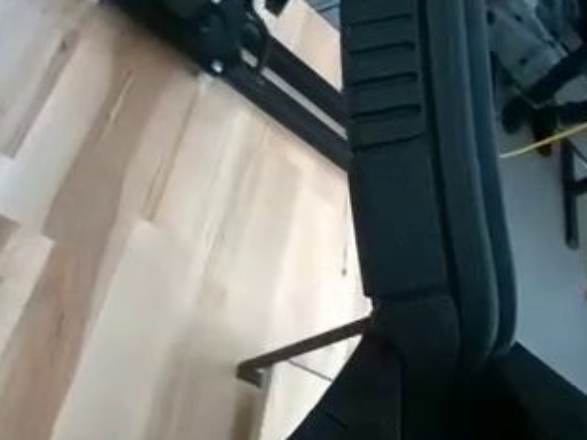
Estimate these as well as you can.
From the lens, point <215, 291> is about 503 millimeters away.
The z-distance from the camera to point <200, 429> is 449 millimeters.
Measured point to point, point <318, 114> and point <392, 69> are 563 millimeters apart.
